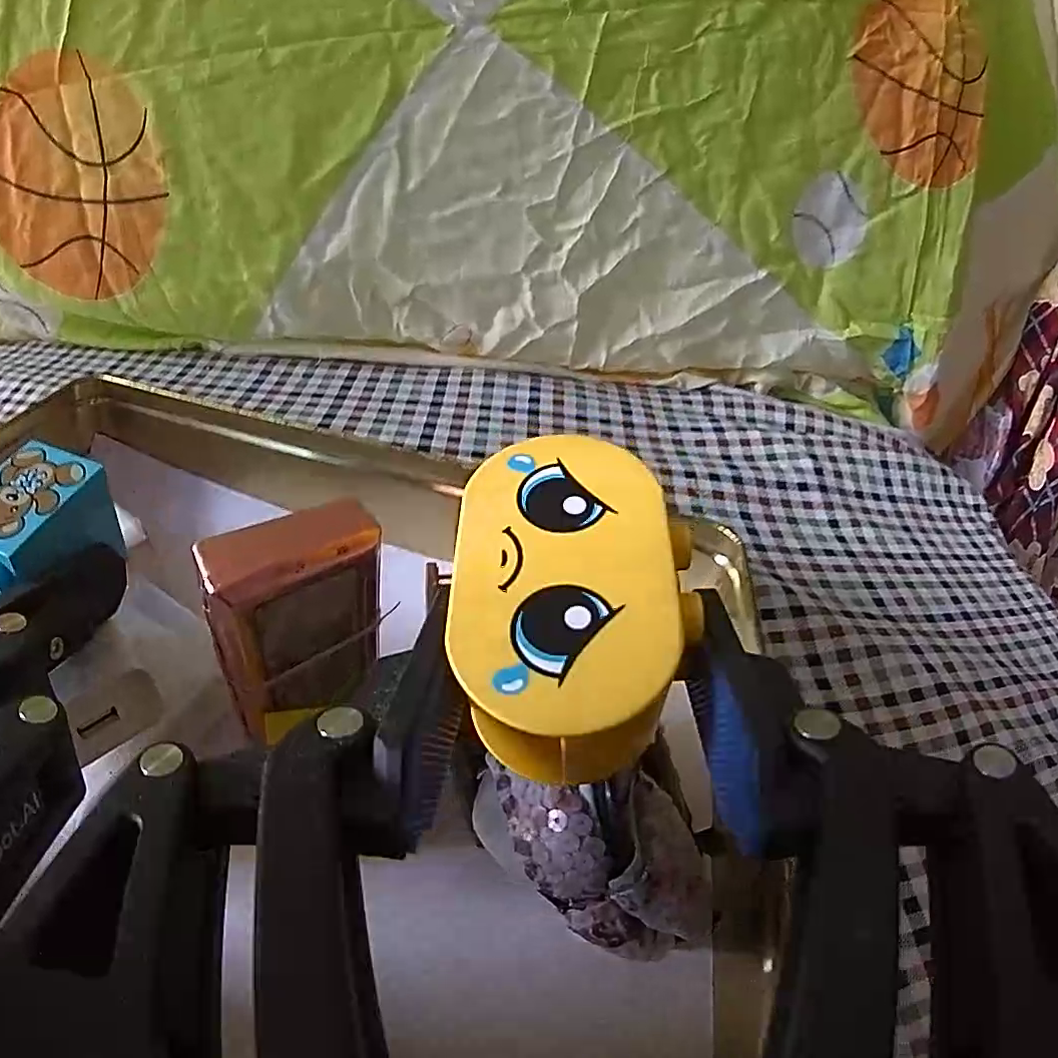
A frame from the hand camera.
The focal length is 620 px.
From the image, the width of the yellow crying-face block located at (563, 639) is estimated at 3.8 centimetres.
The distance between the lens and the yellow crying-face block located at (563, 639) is 9.3 centimetres.
